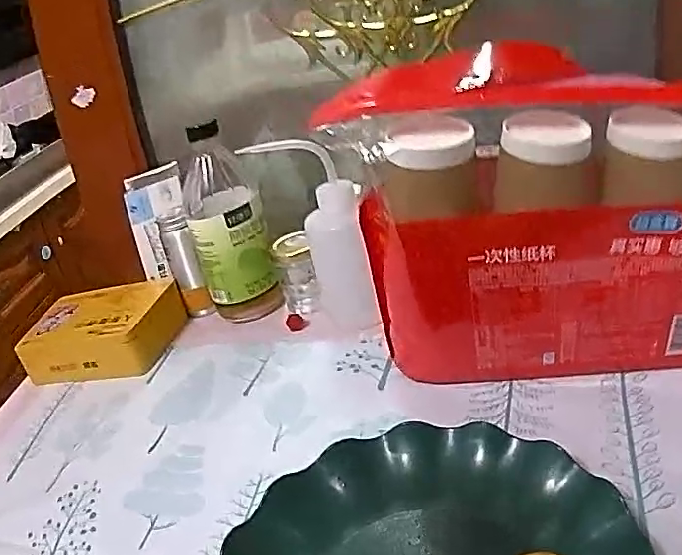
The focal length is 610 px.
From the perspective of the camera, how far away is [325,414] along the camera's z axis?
1.464ft

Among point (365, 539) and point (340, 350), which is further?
point (340, 350)

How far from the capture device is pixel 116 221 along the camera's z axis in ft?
2.36

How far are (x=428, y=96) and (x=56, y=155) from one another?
1625mm

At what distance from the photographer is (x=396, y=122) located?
0.36 meters

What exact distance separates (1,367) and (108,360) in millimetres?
1012

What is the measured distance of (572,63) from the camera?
1.119ft

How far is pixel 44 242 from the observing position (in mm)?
1545

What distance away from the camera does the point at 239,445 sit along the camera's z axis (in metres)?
0.44

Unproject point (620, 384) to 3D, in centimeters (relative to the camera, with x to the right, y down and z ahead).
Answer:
(20.3, 7.3, 40.2)

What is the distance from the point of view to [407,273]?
39.0cm

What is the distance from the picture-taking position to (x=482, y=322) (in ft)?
1.32

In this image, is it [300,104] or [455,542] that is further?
[300,104]

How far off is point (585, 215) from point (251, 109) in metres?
0.41

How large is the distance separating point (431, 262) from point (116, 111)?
0.46m

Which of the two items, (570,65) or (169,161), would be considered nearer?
(570,65)

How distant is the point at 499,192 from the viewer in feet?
1.17

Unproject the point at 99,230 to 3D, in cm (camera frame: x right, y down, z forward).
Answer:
(-31.4, -7.7, 74.3)

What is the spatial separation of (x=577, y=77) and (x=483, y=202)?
9.9cm

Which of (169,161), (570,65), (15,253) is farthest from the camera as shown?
(15,253)

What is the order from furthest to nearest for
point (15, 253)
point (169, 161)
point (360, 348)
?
1. point (15, 253)
2. point (169, 161)
3. point (360, 348)

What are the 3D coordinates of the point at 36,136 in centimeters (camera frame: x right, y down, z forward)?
(-104.2, -53.5, 183.7)

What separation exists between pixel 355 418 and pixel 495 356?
0.366 feet
